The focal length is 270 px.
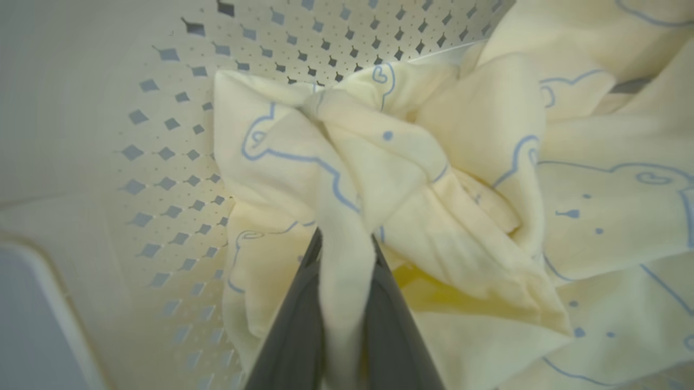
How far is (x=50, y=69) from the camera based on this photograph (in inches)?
2.75

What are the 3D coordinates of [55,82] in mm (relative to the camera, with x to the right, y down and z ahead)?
(-83, -31, 72)

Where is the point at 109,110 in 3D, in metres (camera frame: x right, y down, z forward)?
(-0.078, -0.026, 0.086)

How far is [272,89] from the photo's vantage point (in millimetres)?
146

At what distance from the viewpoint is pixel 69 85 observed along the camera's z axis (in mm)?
75

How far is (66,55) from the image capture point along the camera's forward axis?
7.1 centimetres

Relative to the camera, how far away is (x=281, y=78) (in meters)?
0.14

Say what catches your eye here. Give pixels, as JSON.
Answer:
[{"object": "clothes", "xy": [412, 178]}]

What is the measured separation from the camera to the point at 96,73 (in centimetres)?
7.9

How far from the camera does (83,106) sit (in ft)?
0.26

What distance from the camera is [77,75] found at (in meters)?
0.07
